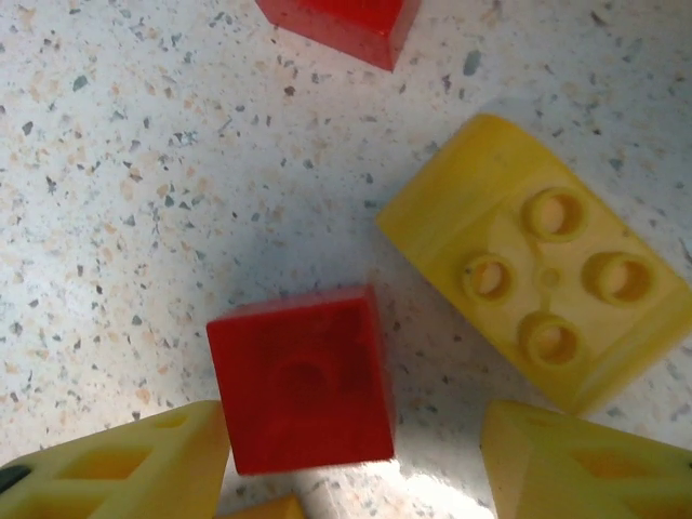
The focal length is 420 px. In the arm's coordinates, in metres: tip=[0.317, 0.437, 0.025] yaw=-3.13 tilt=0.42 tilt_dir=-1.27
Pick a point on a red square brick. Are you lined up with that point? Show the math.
Red square brick: pixel (301, 378)
Going straight down, the gripper lands at: (353, 421)
Error right in the image: about -0.009 m
Error up in the image: about 0.014 m
Image right, in the arm's axes = (cos(yaw), sin(yaw)) = (cos(-3.13), sin(-3.13)) = (-1.000, -0.012)
Image up, in the arm's axes = (-sin(yaw), cos(yaw)) = (0.012, -1.000)
Move = error right * image right + error up * image up = -0.009 * (-1.000, -0.012) + 0.014 * (0.012, -1.000) = (0.009, -0.014) m
New position = tip + move = (0.317, 0.437) + (0.009, -0.014) = (0.326, 0.423) m
Distance to move = sqrt(0.009^2 + (-0.014)^2) = 0.017 m
Lined up (within 0.02 m)? 0.017 < 0.02, so yes
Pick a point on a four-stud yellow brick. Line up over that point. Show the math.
Four-stud yellow brick: pixel (535, 265)
Going straight down, the gripper lands at: (353, 421)
Error right in the image: about 0.034 m
Error up in the image: about 0.035 m
Image right, in the arm's axes = (cos(yaw), sin(yaw)) = (cos(-3.13), sin(-3.13)) = (-1.000, -0.012)
Image up, in the arm's axes = (-sin(yaw), cos(yaw)) = (0.012, -1.000)
Move = error right * image right + error up * image up = 0.034 * (-1.000, -0.012) + 0.035 * (0.012, -1.000) = (-0.034, -0.035) m
New position = tip + move = (0.317, 0.437) + (-0.034, -0.035) = (0.283, 0.402) m
Distance to move = sqrt((-0.034)^2 + (-0.035)^2) = 0.049 m
Already lined up (within 0.02 m)? 0.049 >= 0.02, so no
